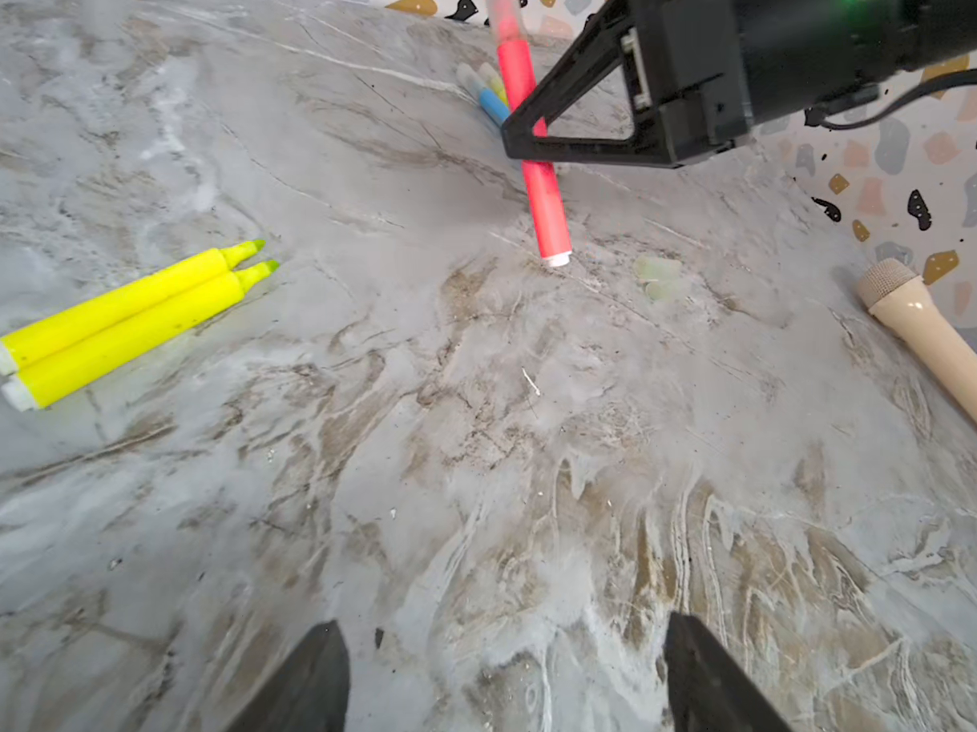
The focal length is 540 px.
jaw tip to the bright yellow highlighter pen at (69, 327) distance (millimetres):
235
